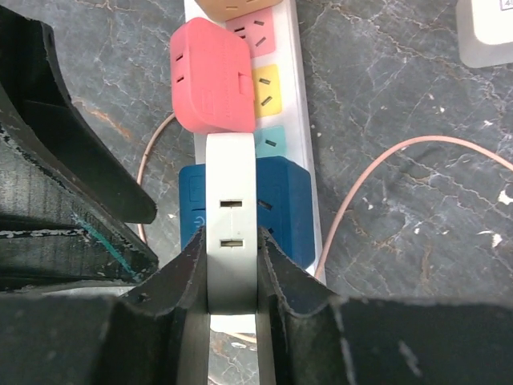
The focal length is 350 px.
**Question:** If you walked around to the far side and faced the camera, would the white plug at (506, 27) be on your left or right relative to the pink plug at (212, 80)?
(A) right (B) left
**Answer:** (B) left

**Question:** If a cursor moved straight across the picture from right to left, would it pass the long white power strip at (282, 134) before the white plug at (506, 27)?
(A) yes (B) no
**Answer:** (B) no

